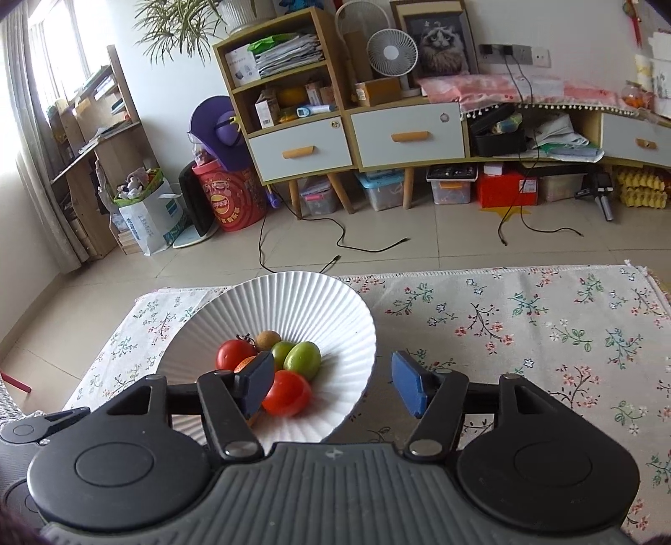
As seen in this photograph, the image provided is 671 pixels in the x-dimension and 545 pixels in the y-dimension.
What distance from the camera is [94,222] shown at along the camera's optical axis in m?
1.638

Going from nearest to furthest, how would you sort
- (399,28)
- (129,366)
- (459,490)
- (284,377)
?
(459,490) < (284,377) < (129,366) < (399,28)

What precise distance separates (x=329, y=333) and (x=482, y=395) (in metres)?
0.193

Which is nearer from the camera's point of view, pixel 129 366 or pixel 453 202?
pixel 129 366

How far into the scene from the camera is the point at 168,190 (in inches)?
54.90

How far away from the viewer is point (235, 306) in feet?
1.044

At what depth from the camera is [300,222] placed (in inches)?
48.57

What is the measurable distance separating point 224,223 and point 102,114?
1285mm

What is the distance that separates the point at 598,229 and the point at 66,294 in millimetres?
2770

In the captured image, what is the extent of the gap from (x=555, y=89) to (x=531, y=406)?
1.137m

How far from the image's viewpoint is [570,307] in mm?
237

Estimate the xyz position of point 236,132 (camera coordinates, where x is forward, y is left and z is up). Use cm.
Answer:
(107.6, 37.6, 59.4)

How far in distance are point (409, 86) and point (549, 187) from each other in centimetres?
62.0

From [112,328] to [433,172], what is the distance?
54.83 inches

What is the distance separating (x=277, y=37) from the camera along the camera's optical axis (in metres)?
0.763

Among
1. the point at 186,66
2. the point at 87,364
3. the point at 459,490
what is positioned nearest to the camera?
the point at 459,490

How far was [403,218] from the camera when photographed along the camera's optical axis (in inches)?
42.25

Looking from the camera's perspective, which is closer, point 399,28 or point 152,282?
point 399,28

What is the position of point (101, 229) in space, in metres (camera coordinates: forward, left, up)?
(1.694, 1.589, 0.384)

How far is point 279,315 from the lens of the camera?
0.305m

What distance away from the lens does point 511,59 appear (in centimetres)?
79.9

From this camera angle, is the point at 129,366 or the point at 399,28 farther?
the point at 399,28

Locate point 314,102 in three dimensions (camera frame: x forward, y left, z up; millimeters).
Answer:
(1012, 66, 671)
